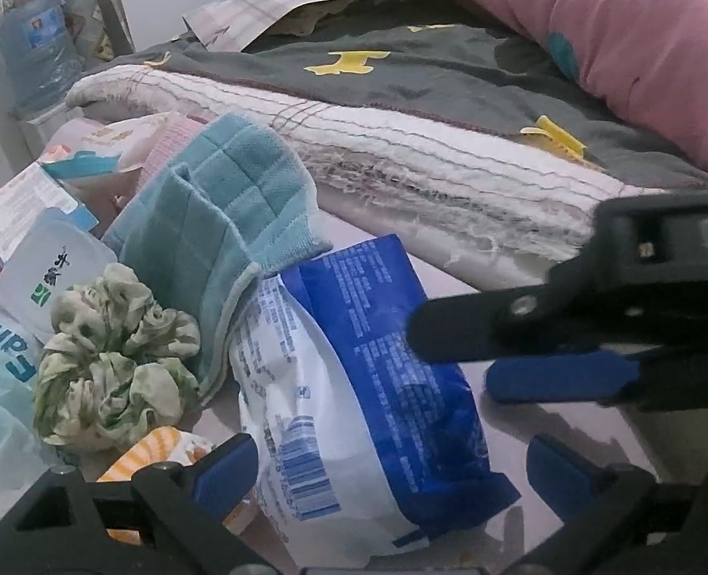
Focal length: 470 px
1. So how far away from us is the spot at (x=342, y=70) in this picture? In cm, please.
42.4
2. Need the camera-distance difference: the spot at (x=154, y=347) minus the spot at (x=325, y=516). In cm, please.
6.2
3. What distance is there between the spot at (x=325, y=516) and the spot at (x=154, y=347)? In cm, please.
11.3
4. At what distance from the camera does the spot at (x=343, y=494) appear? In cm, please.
13.8
